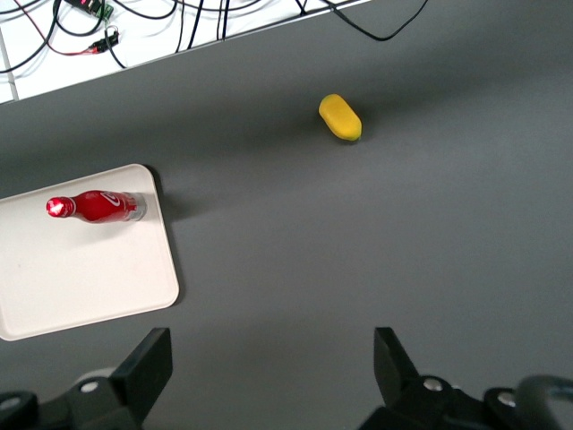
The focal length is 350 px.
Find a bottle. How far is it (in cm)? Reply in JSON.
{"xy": [96, 206], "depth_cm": 50.5}
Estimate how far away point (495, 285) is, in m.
0.576
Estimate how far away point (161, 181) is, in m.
0.626
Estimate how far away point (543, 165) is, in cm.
56.6
